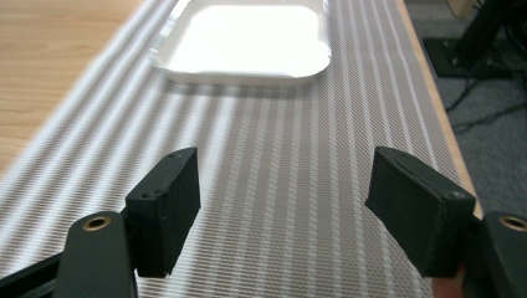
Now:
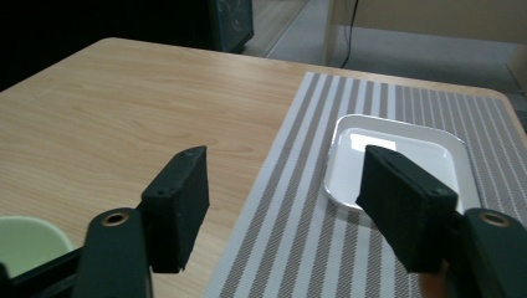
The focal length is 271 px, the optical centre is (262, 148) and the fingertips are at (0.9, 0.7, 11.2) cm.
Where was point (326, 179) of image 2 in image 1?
[164, 57]
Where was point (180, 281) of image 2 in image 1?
out of view
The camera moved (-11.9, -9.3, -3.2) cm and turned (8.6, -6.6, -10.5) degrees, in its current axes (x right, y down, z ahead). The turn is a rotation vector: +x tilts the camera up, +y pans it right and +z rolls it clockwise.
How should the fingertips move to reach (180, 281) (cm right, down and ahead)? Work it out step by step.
Same point in image 1: out of view, so can't triangulate
Depth by eye ≈ 23.4 cm
Right of the camera = (x - centre x) * depth / focal length = (180 - 262) * 23.4 / 271 = -7.1 cm
Down from the camera = (y - centre y) * depth / focal length = (281 - 148) * 23.4 / 271 = 11.5 cm
Offset = (right, down, depth) - fingertips = (-7.1, 11.5, 23.4) - (0.9, 0.7, 11.2) = (-8.0, 10.8, 12.2) cm
Between the fingers? no
